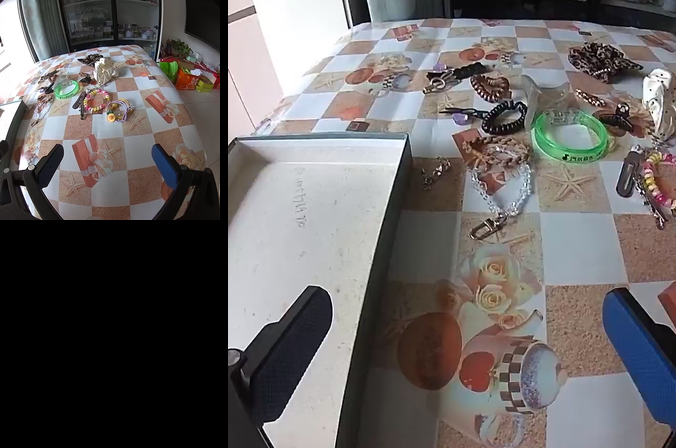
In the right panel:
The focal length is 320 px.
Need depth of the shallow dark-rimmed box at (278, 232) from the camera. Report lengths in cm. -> 25 cm.
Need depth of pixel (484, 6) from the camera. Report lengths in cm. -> 87 cm.
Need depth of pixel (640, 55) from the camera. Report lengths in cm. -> 43 cm.
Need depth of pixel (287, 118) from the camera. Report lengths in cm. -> 37 cm.
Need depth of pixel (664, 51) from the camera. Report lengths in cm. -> 44 cm.
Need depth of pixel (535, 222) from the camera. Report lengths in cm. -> 25 cm.
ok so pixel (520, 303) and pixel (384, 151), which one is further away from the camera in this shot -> Pixel (384, 151), I'd say.
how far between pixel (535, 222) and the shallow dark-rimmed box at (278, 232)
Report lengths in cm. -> My estimate is 22 cm.
